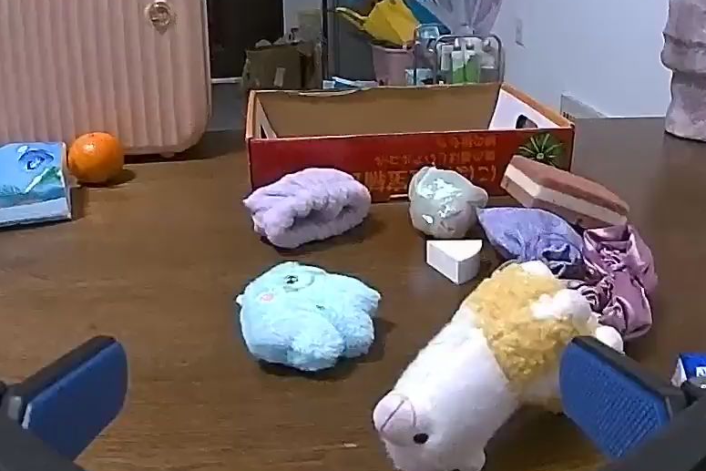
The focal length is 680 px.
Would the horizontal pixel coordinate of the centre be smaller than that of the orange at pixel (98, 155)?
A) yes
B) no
B
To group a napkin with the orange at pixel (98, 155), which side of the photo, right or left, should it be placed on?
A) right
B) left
B
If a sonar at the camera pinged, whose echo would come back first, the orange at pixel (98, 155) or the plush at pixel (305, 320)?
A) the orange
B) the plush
B
